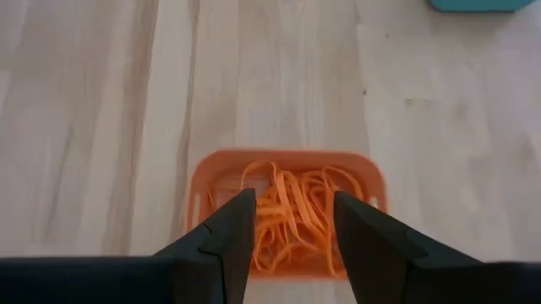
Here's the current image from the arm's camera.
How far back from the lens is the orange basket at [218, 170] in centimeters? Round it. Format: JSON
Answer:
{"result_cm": 25}
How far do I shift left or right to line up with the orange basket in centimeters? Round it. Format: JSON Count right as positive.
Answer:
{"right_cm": -6}
